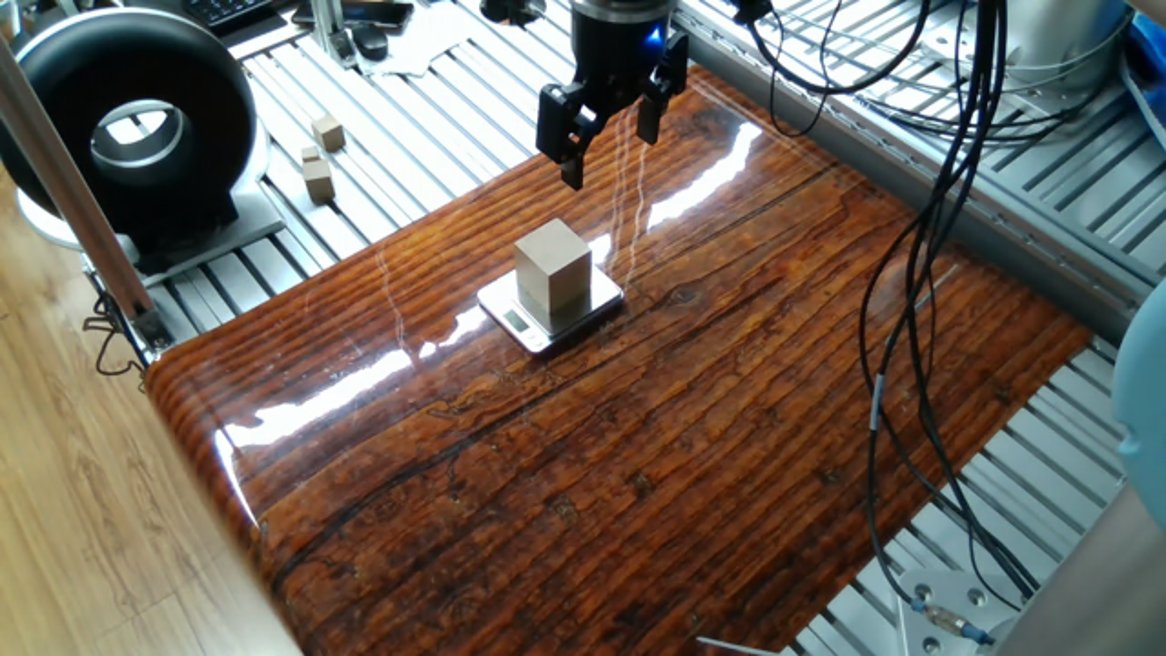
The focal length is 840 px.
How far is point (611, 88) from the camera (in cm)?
65.7
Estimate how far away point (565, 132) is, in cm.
65.5
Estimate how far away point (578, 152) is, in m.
0.682
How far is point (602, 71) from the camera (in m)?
0.642
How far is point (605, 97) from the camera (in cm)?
65.9
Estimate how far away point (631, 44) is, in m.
0.611
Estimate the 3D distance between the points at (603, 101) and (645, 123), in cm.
9.6
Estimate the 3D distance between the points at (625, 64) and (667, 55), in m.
0.086
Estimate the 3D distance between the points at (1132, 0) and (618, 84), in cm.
36.0
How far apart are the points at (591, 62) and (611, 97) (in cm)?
3.5
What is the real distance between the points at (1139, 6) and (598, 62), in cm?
35.4
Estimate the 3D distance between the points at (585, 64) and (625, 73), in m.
0.042
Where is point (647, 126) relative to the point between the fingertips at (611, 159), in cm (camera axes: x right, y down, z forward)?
3.3, -3.1, 0.7
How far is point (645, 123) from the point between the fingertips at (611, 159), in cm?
4.6
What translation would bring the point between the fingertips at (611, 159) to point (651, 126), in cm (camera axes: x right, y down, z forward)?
3.5, -3.0, 0.3
